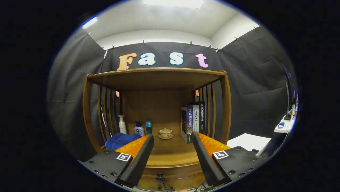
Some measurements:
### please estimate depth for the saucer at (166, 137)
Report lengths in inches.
~19.7 in

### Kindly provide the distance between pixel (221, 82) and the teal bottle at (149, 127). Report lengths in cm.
~47.7 cm

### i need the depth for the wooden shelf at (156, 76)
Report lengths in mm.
~301 mm

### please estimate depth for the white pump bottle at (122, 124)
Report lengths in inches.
~18.4 in

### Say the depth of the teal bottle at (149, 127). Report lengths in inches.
~19.5 in

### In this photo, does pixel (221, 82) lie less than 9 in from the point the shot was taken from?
No

